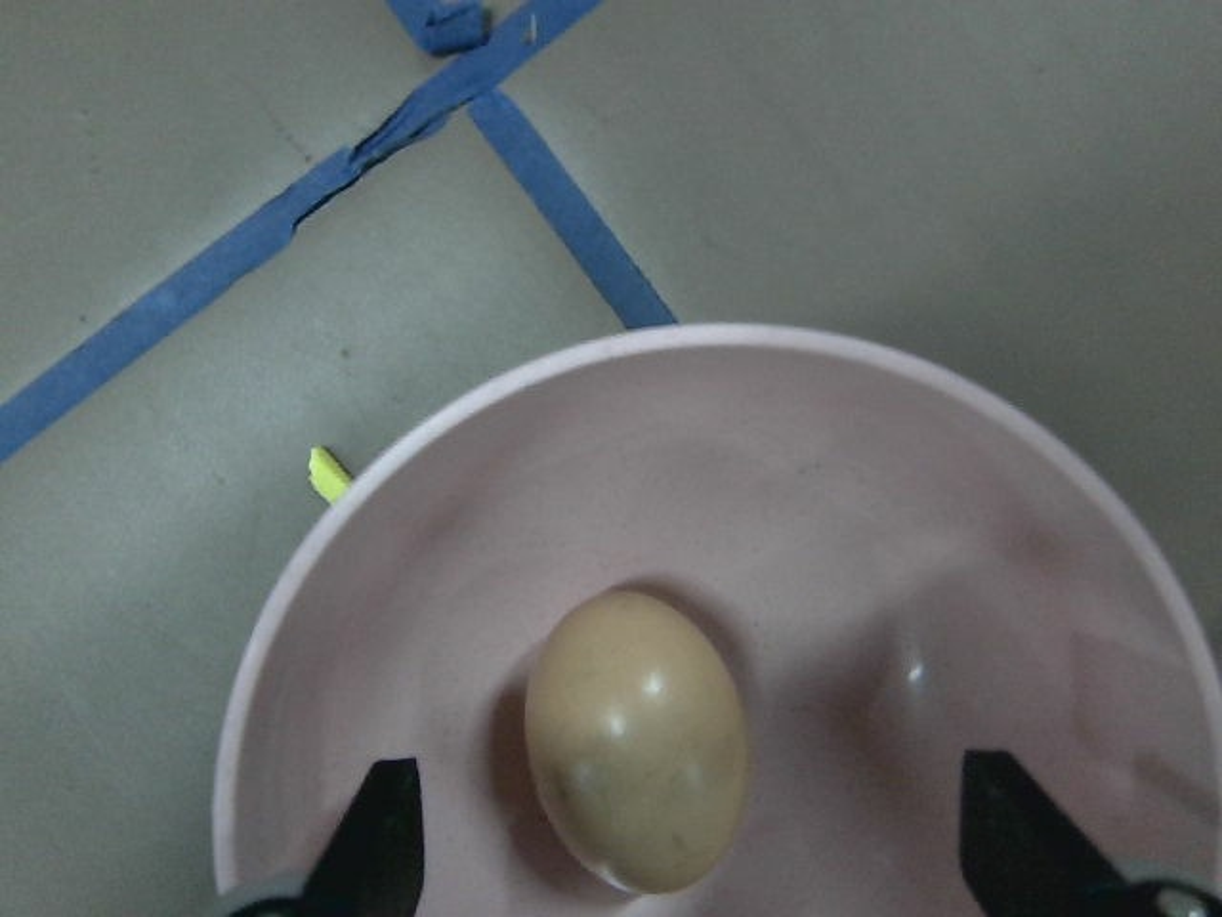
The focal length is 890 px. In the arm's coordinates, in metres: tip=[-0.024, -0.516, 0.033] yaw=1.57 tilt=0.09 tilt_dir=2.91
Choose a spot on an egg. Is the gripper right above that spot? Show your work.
Egg: pixel (634, 763)
Where the gripper would land: (683, 775)
Error right in the picture ≈ -0.009 m
Error up in the picture ≈ 0.002 m
Picture right, in the arm's axes = (cos(yaw), sin(yaw)) = (cos(1.57), sin(1.57)) = (0.001, 1.000)
Picture up, in the arm's axes = (-sin(yaw), cos(yaw)) = (-1.000, 0.001)
Move = error right * picture right + error up * picture up = -0.009 * (0.001, 1.000) + 0.002 * (-1.000, 0.001) = (-0.002, -0.009) m
New position = tip + move = (-0.024, -0.516) + (-0.002, -0.009) = (-0.026, -0.525) m
Length of the move = sqrt((-0.002)^2 + (-0.009)^2) = 0.009 m
Lined up (within 0.02 m)? 0.009 < 0.02, so yes
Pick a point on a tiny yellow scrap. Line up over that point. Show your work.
Tiny yellow scrap: pixel (333, 472)
Where the gripper would land: (683, 775)
Error right in the picture ≈ -0.072 m
Error up in the picture ≈ 0.056 m
Picture right, in the arm's axes = (cos(yaw), sin(yaw)) = (cos(1.57), sin(1.57)) = (0.001, 1.000)
Picture up, in the arm's axes = (-sin(yaw), cos(yaw)) = (-1.000, 0.001)
Move = error right * picture right + error up * picture up = -0.072 * (0.001, 1.000) + 0.056 * (-1.000, 0.001) = (-0.056, -0.072) m
New position = tip + move = (-0.024, -0.516) + (-0.056, -0.072) = (-0.080, -0.588) m
Length of the move = sqrt((-0.056)^2 + (-0.072)^2) = 0.091 m
Lined up to begin with (within 0.02 m)? 0.091 >= 0.02, so no
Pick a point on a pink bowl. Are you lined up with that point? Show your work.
Pink bowl: pixel (860, 476)
Where the gripper would land: (683, 775)
Error right in the picture ≈ 0.034 m
Error up in the picture ≈ 0.053 m
Picture right, in the arm's axes = (cos(yaw), sin(yaw)) = (cos(1.57), sin(1.57)) = (0.001, 1.000)
Picture up, in the arm's axes = (-sin(yaw), cos(yaw)) = (-1.000, 0.001)
Move = error right * picture right + error up * picture up = 0.034 * (0.001, 1.000) + 0.053 * (-1.000, 0.001) = (-0.053, 0.034) m
New position = tip + move = (-0.024, -0.516) + (-0.053, 0.034) = (-0.077, -0.482) m
Length of the move = sqrt((-0.053)^2 + 0.034^2) = 0.063 m
Lined up (within 0.02 m)? 0.063 >= 0.02, so no
